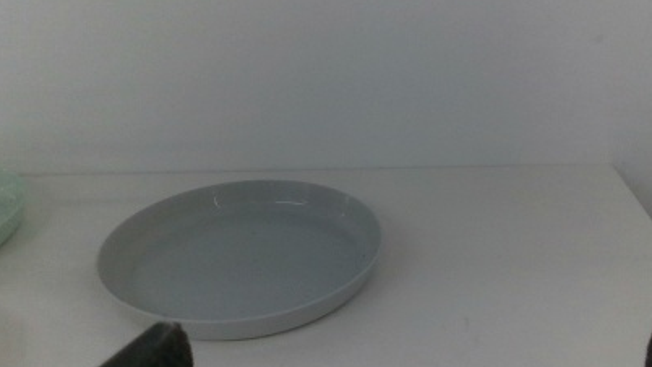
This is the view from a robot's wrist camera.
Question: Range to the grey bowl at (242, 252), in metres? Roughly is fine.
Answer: About 0.52 m from the camera.

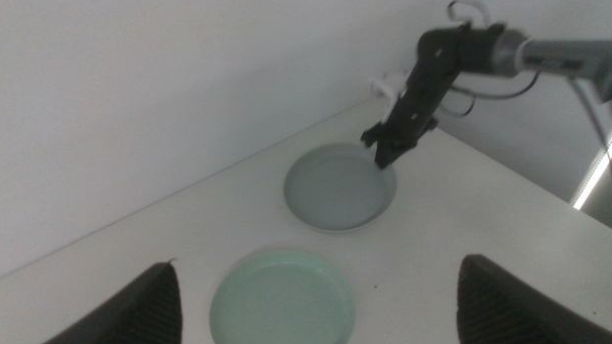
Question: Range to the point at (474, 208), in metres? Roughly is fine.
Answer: About 0.73 m from the camera.

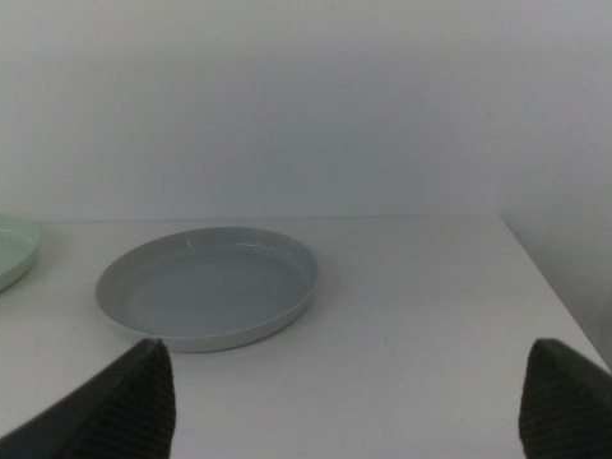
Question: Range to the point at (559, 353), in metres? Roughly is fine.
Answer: About 0.11 m from the camera.

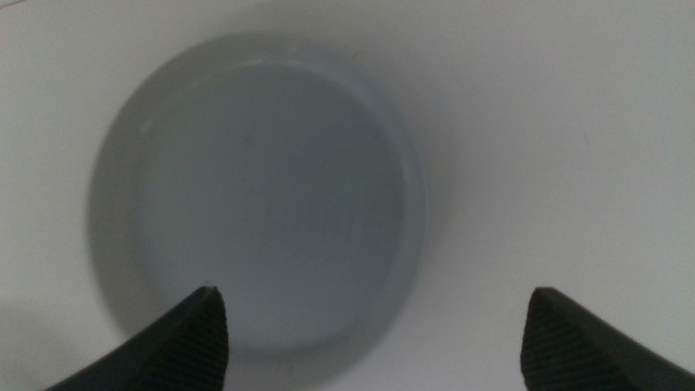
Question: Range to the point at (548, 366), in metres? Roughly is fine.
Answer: About 0.10 m from the camera.

